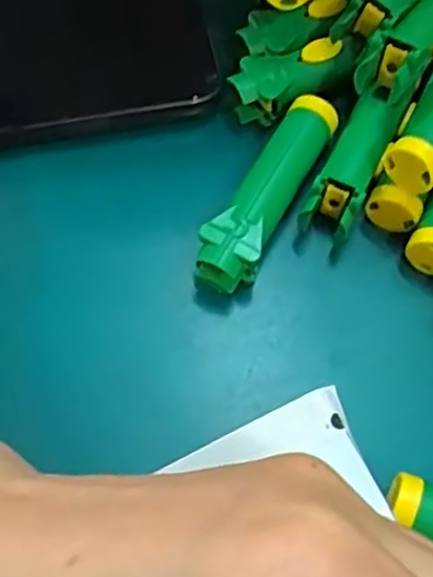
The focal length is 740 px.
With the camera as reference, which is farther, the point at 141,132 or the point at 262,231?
the point at 141,132

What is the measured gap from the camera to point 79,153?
28.8cm

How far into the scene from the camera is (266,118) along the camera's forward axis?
29.1cm

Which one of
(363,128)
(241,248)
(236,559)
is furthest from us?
(363,128)

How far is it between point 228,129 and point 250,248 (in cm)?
6.7

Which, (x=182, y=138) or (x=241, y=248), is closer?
(x=241, y=248)

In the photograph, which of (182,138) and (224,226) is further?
(182,138)

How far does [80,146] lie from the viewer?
287mm

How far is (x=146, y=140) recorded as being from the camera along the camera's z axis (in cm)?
29.0

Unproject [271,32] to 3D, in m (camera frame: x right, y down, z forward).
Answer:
(0.021, -0.101, 0.294)

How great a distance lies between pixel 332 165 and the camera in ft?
0.884

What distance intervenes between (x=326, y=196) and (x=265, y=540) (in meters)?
0.171

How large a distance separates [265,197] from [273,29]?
0.076m

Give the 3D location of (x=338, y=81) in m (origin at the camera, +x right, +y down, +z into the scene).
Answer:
(0.048, -0.081, 0.292)

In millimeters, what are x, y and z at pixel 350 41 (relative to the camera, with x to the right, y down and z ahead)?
(51, -95, 290)

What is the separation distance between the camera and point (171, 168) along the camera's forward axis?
0.973 ft

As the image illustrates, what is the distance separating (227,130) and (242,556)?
0.689 feet

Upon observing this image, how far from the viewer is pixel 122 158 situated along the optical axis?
0.292m

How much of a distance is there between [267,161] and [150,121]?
0.164 ft

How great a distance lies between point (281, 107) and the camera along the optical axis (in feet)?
0.935

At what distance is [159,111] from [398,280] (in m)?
0.110

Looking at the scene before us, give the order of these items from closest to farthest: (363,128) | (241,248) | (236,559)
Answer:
(236,559) → (241,248) → (363,128)

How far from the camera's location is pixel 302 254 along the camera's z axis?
27.8 cm
